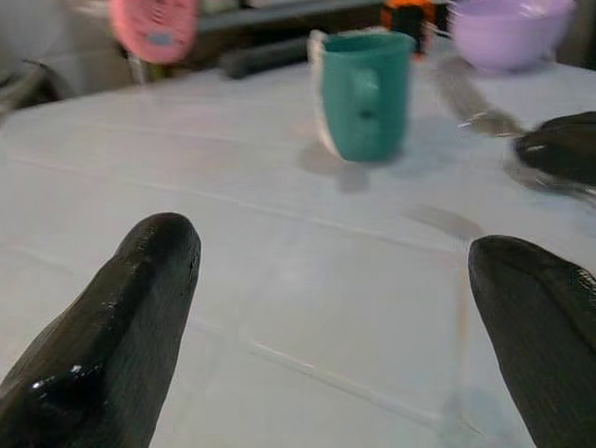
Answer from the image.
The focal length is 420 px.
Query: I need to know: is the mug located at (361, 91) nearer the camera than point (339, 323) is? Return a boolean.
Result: False
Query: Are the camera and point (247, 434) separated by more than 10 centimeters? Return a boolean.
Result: True
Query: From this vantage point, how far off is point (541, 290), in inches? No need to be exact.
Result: I'd say 3 inches.
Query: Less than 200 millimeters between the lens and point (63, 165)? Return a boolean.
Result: False
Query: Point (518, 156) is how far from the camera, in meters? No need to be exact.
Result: Maybe 0.30 meters.
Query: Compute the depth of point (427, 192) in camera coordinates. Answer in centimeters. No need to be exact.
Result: Around 30 centimeters.
